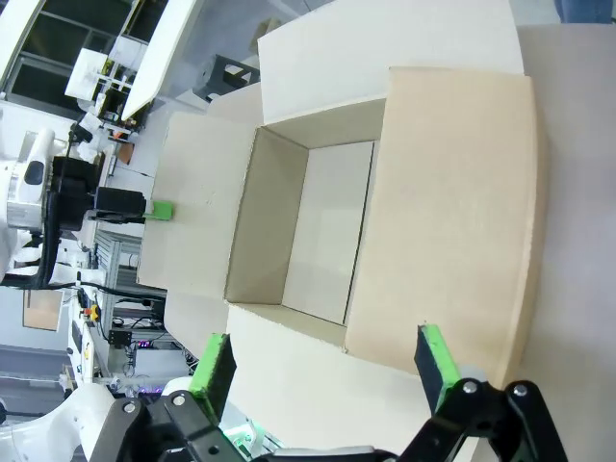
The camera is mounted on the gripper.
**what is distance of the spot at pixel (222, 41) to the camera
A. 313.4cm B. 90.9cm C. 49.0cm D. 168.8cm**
A

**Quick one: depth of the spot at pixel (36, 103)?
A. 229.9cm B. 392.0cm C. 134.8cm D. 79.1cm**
B

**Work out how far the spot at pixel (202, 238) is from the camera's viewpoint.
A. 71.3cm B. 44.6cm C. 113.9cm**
B

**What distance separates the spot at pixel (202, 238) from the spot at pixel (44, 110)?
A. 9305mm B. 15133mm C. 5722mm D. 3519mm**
C

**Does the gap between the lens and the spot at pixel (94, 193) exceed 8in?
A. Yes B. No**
A

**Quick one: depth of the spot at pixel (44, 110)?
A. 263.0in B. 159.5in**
B

